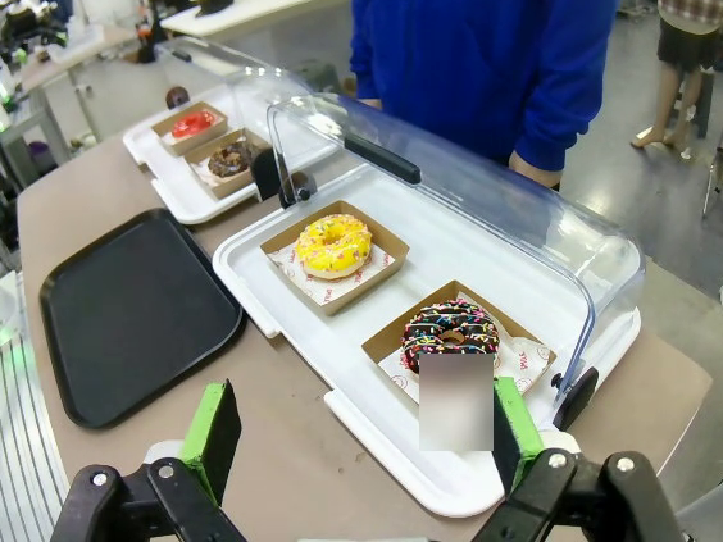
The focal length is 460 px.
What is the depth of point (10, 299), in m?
0.742
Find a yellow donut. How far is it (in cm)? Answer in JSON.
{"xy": [333, 246], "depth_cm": 54.4}
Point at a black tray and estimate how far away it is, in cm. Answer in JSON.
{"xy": [137, 310], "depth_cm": 54.8}
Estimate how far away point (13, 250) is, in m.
1.858
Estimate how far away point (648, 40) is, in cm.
343.9
